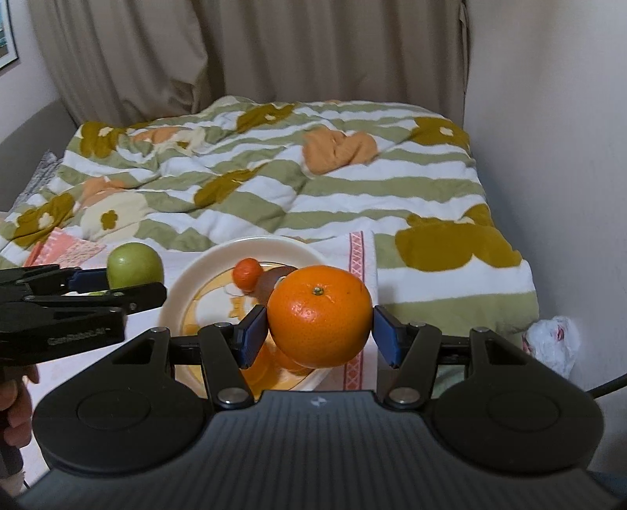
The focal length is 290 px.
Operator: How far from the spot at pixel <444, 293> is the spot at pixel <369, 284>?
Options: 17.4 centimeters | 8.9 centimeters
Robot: 17.4 centimeters
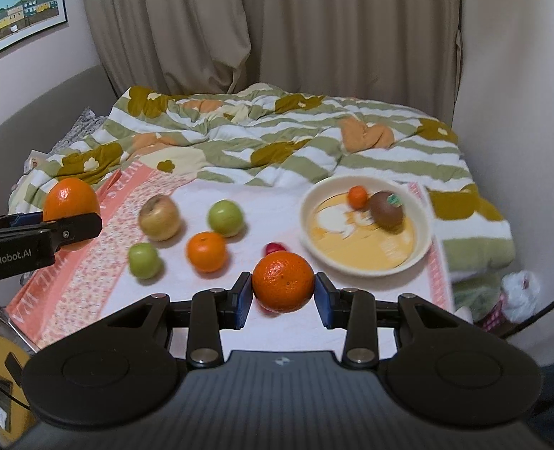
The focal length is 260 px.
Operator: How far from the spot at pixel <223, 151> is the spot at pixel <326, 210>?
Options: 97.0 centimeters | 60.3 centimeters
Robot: 60.3 centimeters
